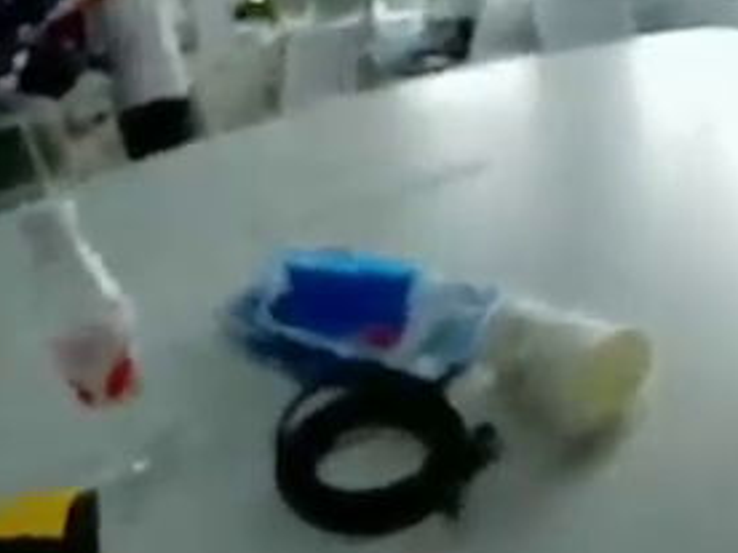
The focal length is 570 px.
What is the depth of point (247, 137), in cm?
103.1
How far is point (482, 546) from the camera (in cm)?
25.3
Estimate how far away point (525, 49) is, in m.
2.270
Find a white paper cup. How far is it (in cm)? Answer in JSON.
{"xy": [576, 367], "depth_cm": 28.2}
